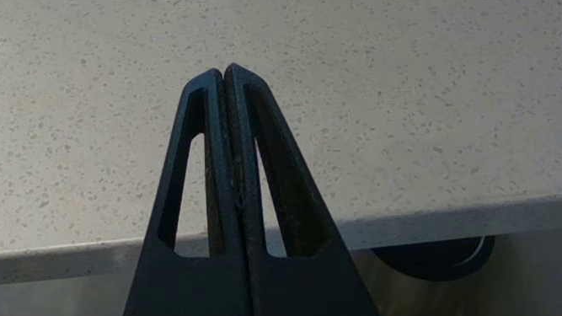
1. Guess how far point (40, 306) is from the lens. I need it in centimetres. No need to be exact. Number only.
108
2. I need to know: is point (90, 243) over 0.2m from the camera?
Yes
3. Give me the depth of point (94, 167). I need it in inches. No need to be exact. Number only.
13
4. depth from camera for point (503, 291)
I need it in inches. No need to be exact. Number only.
38
